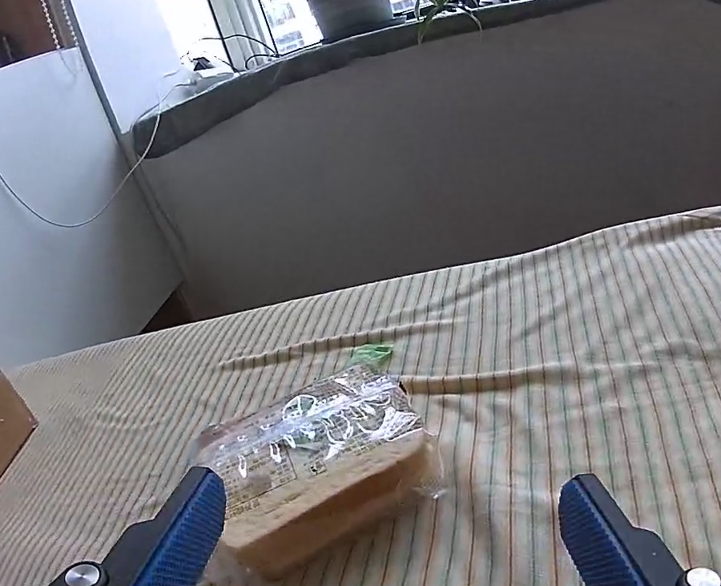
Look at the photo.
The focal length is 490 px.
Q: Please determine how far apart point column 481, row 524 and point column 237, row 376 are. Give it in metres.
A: 0.214
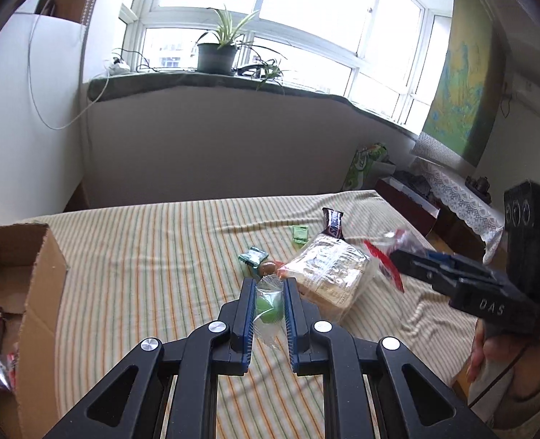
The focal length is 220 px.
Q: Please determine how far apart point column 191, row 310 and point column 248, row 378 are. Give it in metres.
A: 0.087
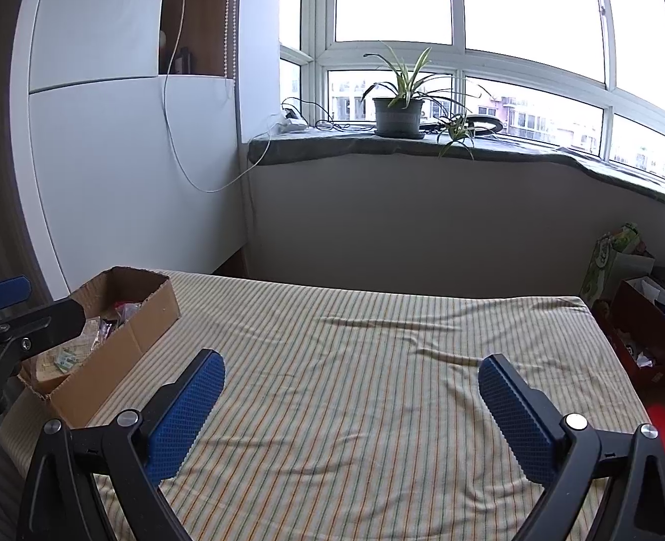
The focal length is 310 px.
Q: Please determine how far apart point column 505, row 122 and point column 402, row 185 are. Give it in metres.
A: 0.974
